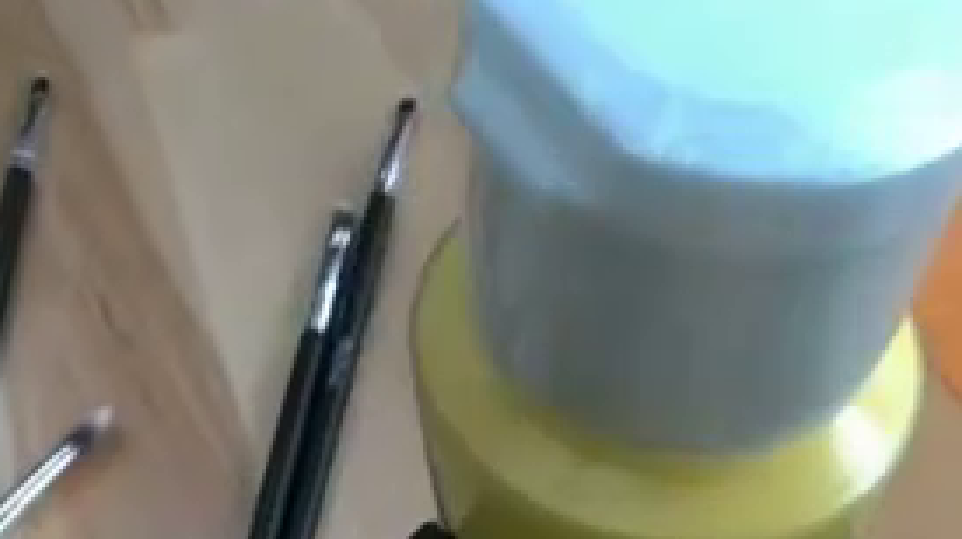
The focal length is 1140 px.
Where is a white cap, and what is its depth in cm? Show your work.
Position in the image: (739, 78)
Edge pixels: (466, 30), (924, 256)
Size in the image = √((924 − 466)² + (256 − 30)²) = 511 px
Real size ≈ 2.4 cm
Distance = focal length × real size ÷ size in the image = 1140 × 2.4 ÷ 511 = 5.4 cm
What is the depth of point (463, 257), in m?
0.07
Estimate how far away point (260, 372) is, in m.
0.23
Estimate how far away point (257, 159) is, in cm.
27.5
